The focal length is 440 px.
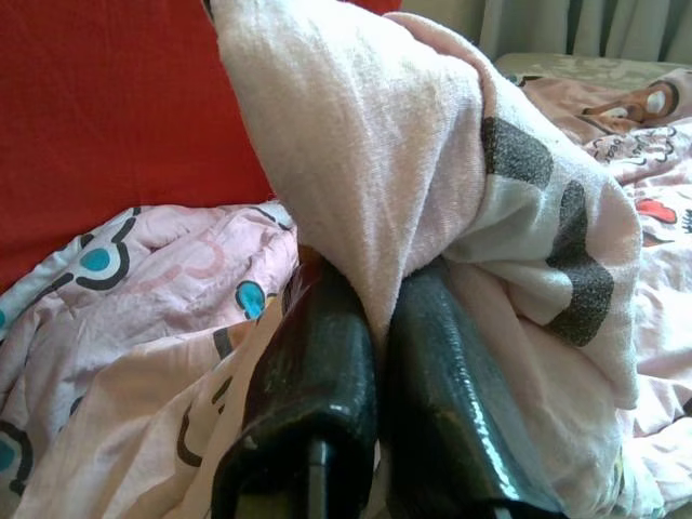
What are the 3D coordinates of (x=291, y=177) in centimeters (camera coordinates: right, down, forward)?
(-0.8, -1.2, 6.8)

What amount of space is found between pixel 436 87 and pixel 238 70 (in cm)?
3.3

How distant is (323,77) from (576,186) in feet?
0.19

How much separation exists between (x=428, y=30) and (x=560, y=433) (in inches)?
3.75

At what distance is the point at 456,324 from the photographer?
63 mm

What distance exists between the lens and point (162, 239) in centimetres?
47.3

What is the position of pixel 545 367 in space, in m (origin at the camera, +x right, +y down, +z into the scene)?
(0.050, 0.027, 0.103)

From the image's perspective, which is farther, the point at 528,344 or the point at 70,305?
the point at 70,305

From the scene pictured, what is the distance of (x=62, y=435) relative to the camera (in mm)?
305

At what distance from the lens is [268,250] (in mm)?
491

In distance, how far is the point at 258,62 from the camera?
6.6 cm

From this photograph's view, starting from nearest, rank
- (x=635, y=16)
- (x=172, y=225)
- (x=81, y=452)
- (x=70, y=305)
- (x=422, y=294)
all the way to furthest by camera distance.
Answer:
(x=422, y=294) → (x=81, y=452) → (x=70, y=305) → (x=172, y=225) → (x=635, y=16)

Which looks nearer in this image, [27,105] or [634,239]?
[634,239]

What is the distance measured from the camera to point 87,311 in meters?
0.39

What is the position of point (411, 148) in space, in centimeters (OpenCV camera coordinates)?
(1.2, -1.8, 7.0)

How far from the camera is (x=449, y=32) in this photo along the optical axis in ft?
0.27

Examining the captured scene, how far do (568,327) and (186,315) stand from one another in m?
0.38

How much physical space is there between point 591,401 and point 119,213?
48.5 centimetres

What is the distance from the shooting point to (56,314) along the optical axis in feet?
1.28

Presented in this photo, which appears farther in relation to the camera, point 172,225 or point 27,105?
point 172,225

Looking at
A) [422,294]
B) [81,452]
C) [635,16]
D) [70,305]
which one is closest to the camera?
[422,294]

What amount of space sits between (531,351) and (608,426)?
0.107ft

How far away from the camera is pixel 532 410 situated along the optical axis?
9.9 cm
